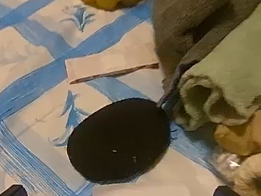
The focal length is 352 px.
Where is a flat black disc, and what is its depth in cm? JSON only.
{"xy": [118, 139], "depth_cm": 28.2}
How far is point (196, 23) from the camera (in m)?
0.262
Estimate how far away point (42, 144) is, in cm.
29.2
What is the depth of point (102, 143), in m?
0.280
